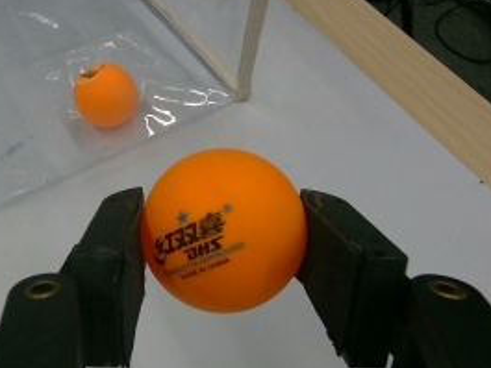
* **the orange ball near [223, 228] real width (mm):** 32
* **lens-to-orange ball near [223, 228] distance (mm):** 68
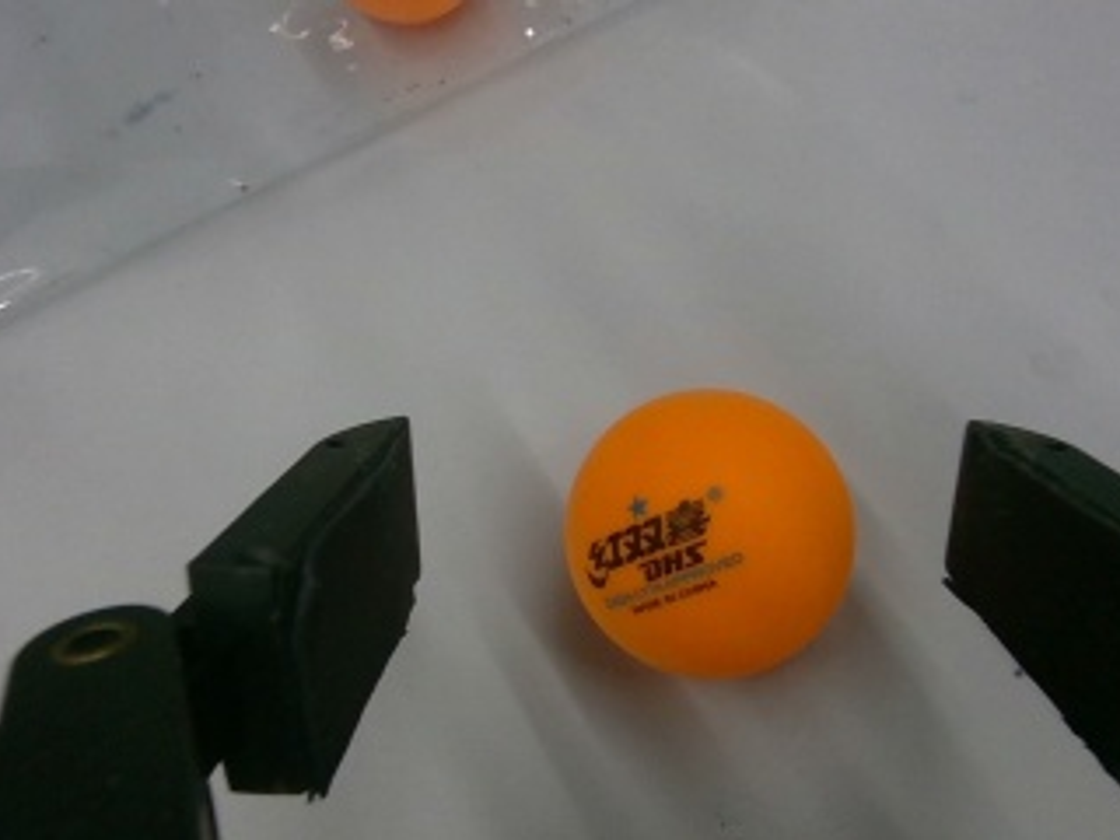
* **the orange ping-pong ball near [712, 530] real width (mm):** 37
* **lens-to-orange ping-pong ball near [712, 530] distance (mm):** 88
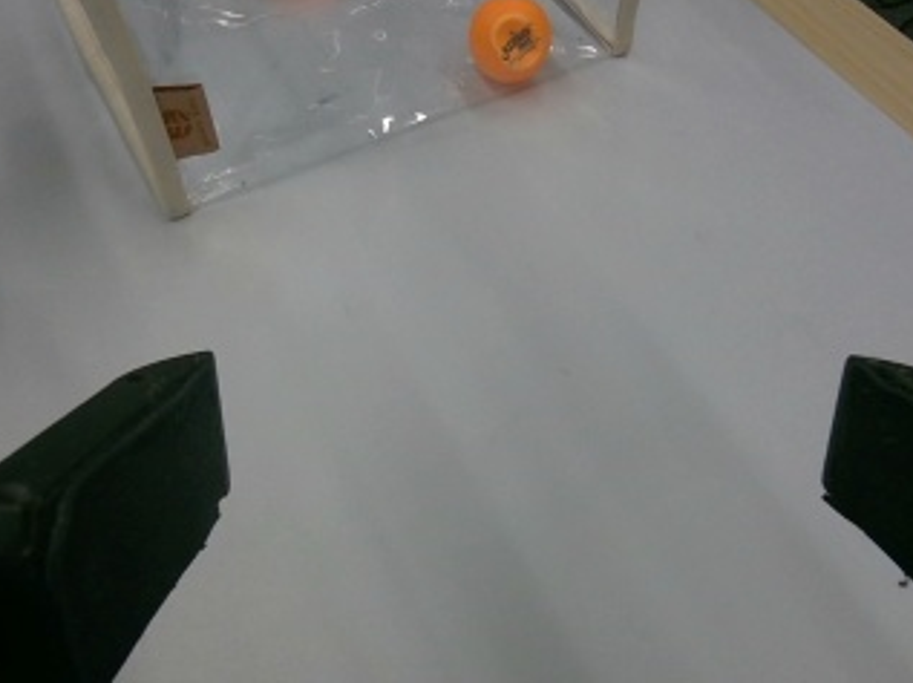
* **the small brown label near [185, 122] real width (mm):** 17
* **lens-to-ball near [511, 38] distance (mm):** 296
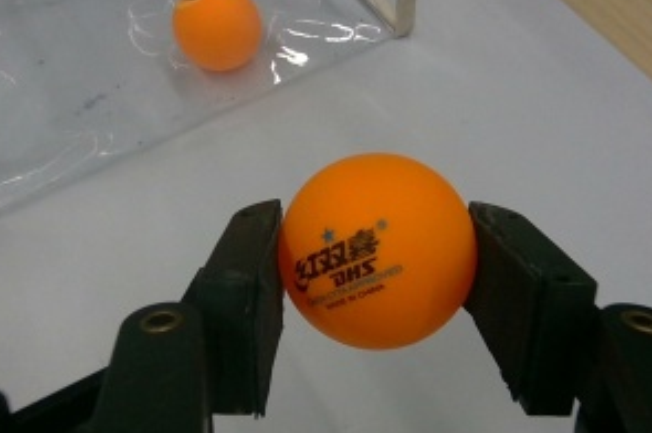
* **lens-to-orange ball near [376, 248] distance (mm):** 68
